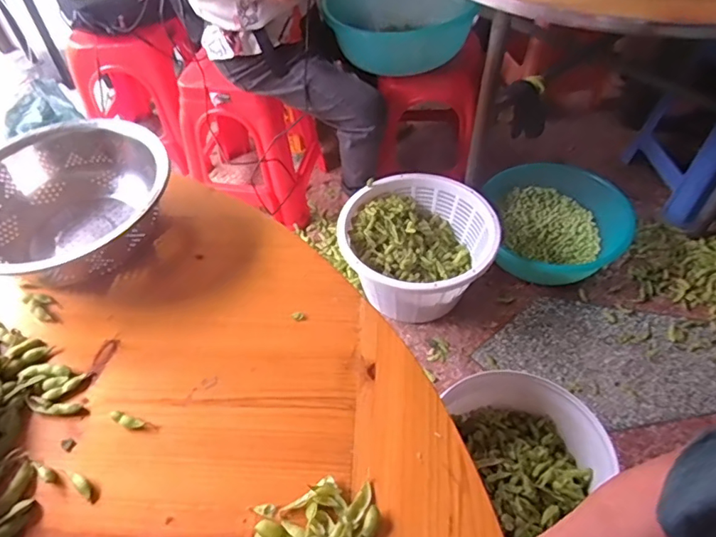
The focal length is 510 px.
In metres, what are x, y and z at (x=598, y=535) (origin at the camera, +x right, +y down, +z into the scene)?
(0.153, 0.171, 0.330)

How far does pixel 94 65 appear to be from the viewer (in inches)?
61.38

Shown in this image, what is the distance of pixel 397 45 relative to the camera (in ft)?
4.524

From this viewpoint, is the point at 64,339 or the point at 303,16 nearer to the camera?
the point at 64,339

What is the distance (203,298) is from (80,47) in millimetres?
1379

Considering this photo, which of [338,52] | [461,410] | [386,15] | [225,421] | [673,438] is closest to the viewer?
[225,421]

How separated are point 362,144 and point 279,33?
0.338 meters

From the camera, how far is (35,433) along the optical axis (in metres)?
0.441

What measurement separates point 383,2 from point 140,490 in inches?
57.89

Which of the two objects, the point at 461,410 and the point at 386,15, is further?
the point at 386,15

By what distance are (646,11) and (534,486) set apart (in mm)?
1007

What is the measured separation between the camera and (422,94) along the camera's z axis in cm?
147.5

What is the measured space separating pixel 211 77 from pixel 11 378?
1.071 meters

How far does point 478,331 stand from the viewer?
143.4 centimetres

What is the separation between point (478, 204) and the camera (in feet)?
4.632

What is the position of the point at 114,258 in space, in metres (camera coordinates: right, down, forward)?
(-0.259, -0.010, 0.533)

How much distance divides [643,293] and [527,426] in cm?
81.7

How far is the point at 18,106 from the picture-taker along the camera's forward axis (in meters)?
2.106

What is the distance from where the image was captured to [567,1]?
1.222 metres

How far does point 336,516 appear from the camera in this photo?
392mm

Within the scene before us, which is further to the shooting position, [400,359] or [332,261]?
[332,261]

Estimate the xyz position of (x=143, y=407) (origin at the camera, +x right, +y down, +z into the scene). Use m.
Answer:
(-0.197, 0.128, 0.456)

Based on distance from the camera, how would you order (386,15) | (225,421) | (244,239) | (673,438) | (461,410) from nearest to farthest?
(225,421) < (244,239) < (461,410) < (673,438) < (386,15)
